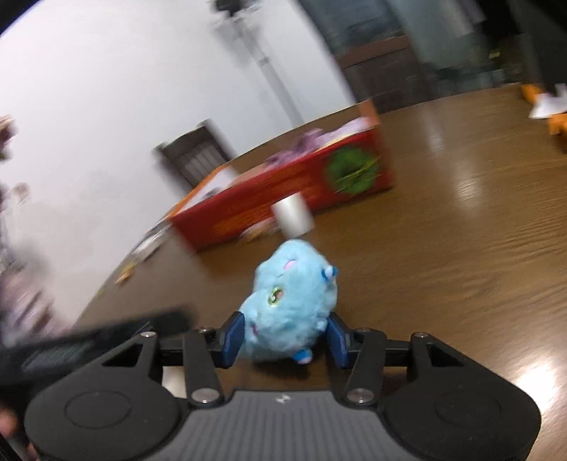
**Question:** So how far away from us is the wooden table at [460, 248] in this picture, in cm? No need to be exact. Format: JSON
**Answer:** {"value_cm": 16}

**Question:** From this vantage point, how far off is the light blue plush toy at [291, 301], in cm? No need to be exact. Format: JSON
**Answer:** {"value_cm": 13}

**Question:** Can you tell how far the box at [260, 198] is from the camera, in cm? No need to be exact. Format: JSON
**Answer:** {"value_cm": 31}

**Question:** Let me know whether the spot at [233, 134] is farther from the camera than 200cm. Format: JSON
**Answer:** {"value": false}

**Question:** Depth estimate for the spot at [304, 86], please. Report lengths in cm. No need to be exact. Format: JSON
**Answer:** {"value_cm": 161}

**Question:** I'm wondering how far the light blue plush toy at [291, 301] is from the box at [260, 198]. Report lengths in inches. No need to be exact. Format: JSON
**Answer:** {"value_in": 8}

